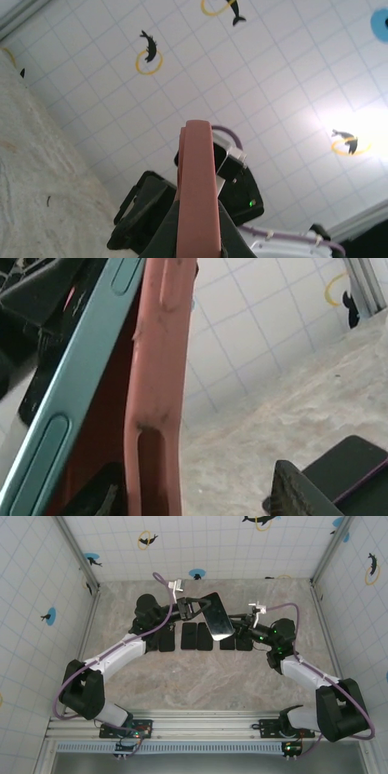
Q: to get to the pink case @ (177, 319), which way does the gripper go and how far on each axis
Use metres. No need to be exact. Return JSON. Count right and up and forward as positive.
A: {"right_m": 0.00, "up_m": 0.04, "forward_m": 0.00}
